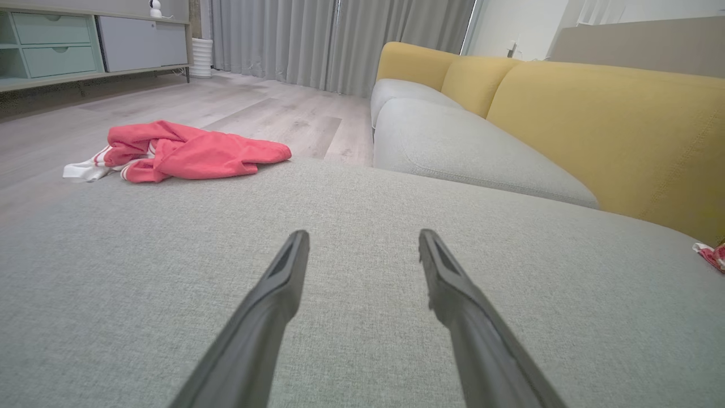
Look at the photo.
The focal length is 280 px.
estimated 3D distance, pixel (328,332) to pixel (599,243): 0.382 m.
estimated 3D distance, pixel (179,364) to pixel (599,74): 1.267 m.
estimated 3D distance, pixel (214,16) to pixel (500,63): 3.354 m.
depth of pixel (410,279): 0.247 m.
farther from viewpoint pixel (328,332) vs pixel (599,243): Pixel (599,243).
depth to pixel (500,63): 1.586 m.
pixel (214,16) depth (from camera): 3.168 m.
